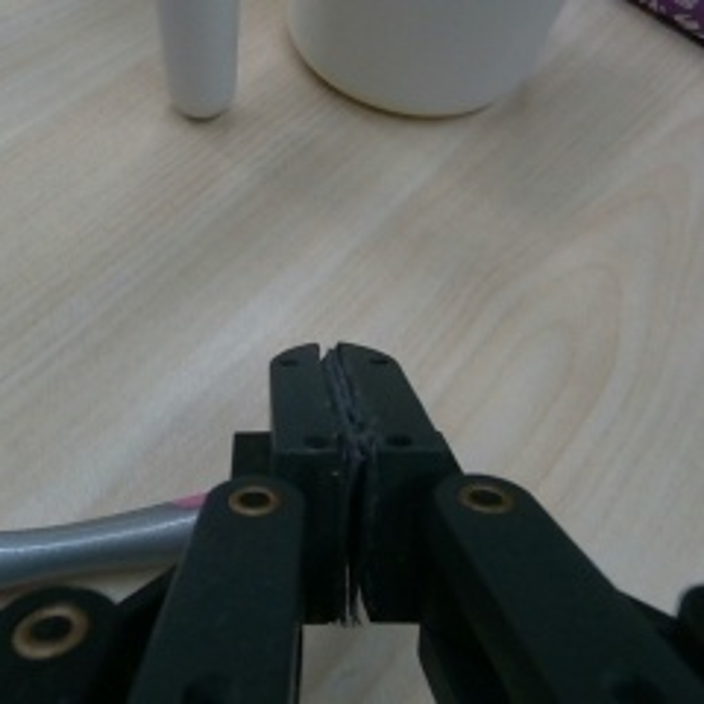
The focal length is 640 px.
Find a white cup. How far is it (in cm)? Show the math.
Pixel: (426, 57)
Edge pixels: (306, 58), (535, 58)
Apparent span = 535 - 306 = 229 px
Actual span: about 5.8 cm
Depth = focal length * actual span / apparent span = 640 * 5.8 / 229 = 16.2 cm
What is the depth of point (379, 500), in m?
0.074
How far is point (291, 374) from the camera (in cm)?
9.4
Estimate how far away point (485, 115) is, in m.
0.172
